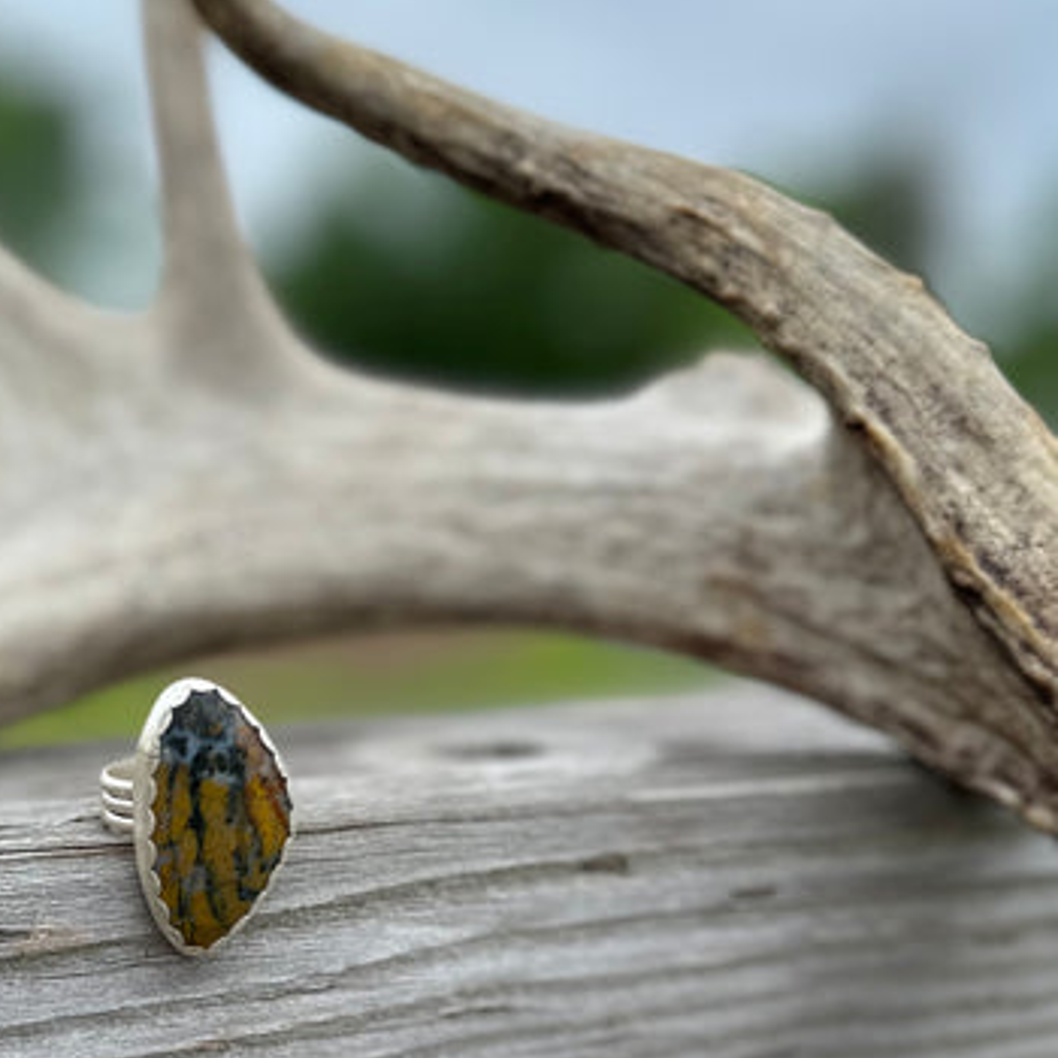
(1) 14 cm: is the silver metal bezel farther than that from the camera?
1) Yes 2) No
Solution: 1)
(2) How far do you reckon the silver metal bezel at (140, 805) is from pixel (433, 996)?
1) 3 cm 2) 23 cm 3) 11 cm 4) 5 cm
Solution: 4)
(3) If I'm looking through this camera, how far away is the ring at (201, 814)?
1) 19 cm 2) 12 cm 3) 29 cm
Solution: 3)
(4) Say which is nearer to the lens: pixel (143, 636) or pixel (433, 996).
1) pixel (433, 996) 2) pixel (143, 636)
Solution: 1)
